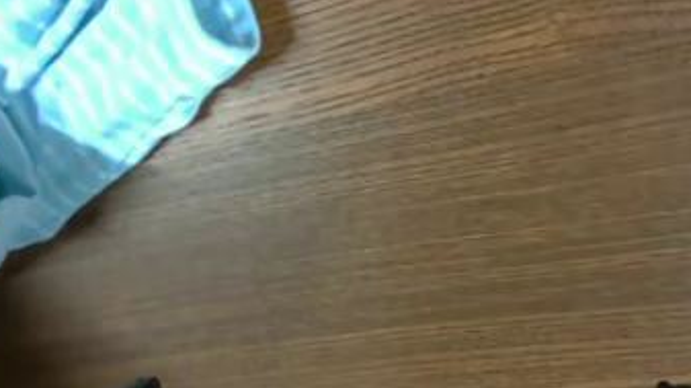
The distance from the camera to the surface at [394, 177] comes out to 0.234 m.
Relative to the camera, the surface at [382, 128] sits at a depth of 0.229 m.
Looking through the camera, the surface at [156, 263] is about 0.278 m away.
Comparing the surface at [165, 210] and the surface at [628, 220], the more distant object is the surface at [165, 210].
